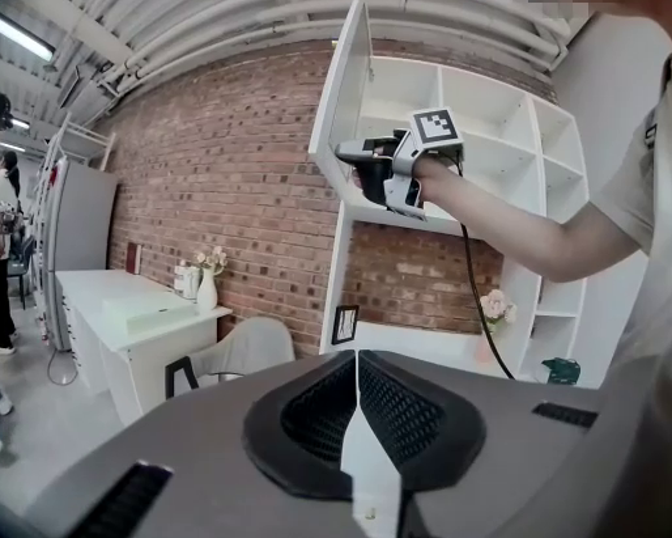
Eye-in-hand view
### Looking at this photo, is the surface at (234,173) or the surface at (522,304) farther from where the picture was taken?
The surface at (234,173)

### Looking at this photo, is the surface at (318,85) or the surface at (476,101) farther from where the picture was taken?
The surface at (318,85)

### Looking at this photo, is the surface at (455,340) or the surface at (300,389) farther from where the picture was taken?
The surface at (455,340)

### In this picture, how far from the camera is the surface at (421,160) in cm? No need to be exact. Spell it out.
Twenty-three centimetres

